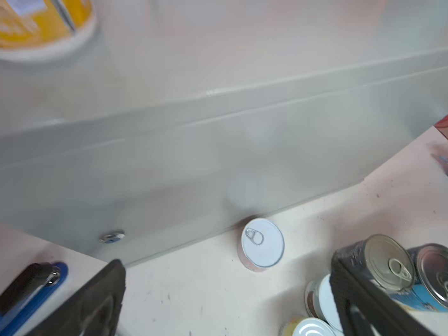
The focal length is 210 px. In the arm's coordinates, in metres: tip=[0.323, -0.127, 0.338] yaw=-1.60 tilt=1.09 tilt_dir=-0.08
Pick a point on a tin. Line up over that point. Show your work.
Tin: at (261, 248)
Where the gripper would land: (207, 303)
Error right in the picture ~ 0.085 m
Error up in the picture ~ 0.071 m
Picture right, in the arm's axes = (cos(yaw), sin(yaw)) = (cos(-1.60), sin(-1.60)) = (-0.029, -1.000)
Picture up, in the arm's axes = (-sin(yaw), cos(yaw)) = (1.000, -0.029)
Move = error right * picture right + error up * picture up = 0.085 * (-0.029, -1.000) + 0.071 * (1.000, -0.029) = (0.069, -0.087) m
Goal = tip + move = (0.323, -0.127) + (0.069, -0.087) = (0.392, -0.214) m
Distance to move = sqrt(0.069**2 + (-0.087)**2) = 0.111 m
Lined up before moving (within 0.02 m)? 0.111 >= 0.02, so no
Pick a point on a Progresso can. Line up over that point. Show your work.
Progresso can: at (444, 290)
Where the gripper would land: (207, 303)
Error right in the picture ~ 0.335 m
Error up in the picture ~ 0.010 m
Picture right, in the arm's axes = (cos(yaw), sin(yaw)) = (cos(-1.60), sin(-1.60)) = (-0.029, -1.000)
Picture up, in the arm's axes = (-sin(yaw), cos(yaw)) = (1.000, -0.029)
Move = error right * picture right + error up * picture up = 0.335 * (-0.029, -1.000) + 0.010 * (1.000, -0.029) = (0.000, -0.335) m
Goal = tip + move = (0.323, -0.127) + (0.000, -0.335) = (0.323, -0.462) m
Distance to move = sqrt(0.000**2 + (-0.335)**2) = 0.335 m
Lined up before moving (within 0.02 m)? 0.335 >= 0.02, so no
